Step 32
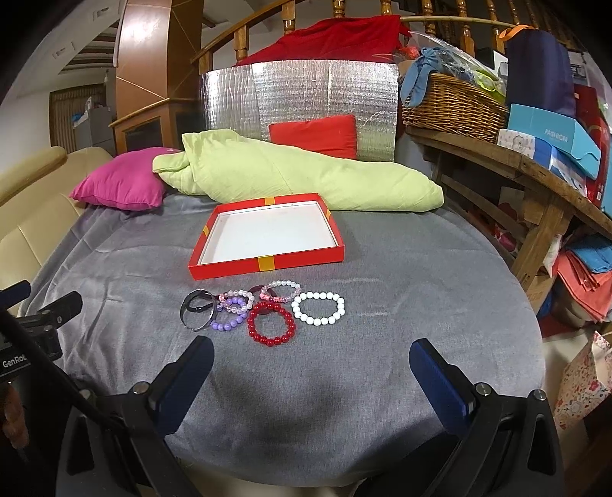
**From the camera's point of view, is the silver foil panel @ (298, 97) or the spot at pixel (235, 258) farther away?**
the silver foil panel @ (298, 97)

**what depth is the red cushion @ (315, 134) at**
96.2 cm

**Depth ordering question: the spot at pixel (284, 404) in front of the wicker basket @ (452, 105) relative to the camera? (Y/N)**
Y

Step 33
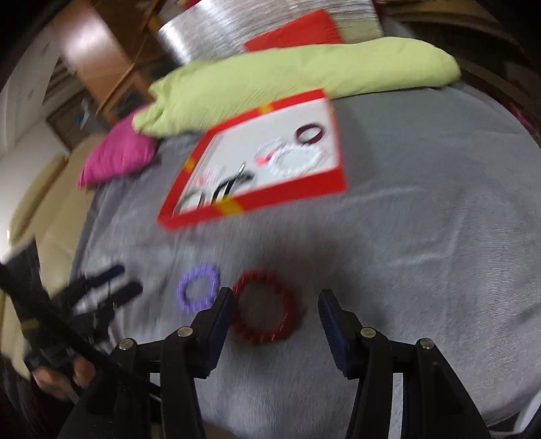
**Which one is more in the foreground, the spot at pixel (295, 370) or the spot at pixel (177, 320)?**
the spot at pixel (295, 370)

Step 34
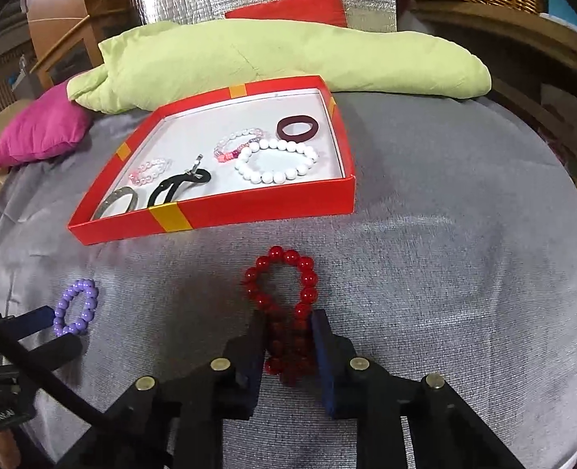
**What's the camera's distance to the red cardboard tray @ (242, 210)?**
16.3 cm

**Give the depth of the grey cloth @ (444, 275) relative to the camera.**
12.7 cm

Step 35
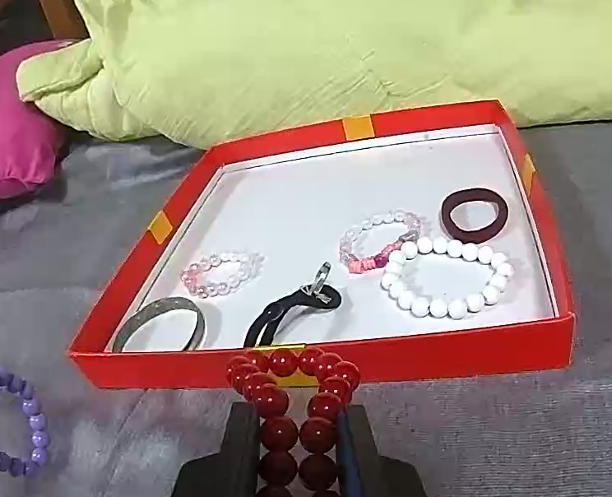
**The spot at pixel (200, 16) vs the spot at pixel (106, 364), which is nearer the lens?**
the spot at pixel (106, 364)

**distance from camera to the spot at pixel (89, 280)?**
39.5 cm

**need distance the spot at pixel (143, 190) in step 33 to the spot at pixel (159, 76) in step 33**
74.8 cm

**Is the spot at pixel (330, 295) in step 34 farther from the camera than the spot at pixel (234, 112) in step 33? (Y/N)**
N

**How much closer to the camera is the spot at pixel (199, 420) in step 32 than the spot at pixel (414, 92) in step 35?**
23.8 cm

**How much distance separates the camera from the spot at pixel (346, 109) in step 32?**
93.1 cm

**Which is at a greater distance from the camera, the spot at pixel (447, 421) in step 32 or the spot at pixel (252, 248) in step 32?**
the spot at pixel (252, 248) in step 32

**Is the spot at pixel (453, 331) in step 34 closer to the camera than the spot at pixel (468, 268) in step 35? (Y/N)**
Y

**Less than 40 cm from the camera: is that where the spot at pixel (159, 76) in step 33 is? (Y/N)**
N

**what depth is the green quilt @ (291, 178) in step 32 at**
57.4 cm

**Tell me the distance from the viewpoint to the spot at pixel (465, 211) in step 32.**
91.6 cm

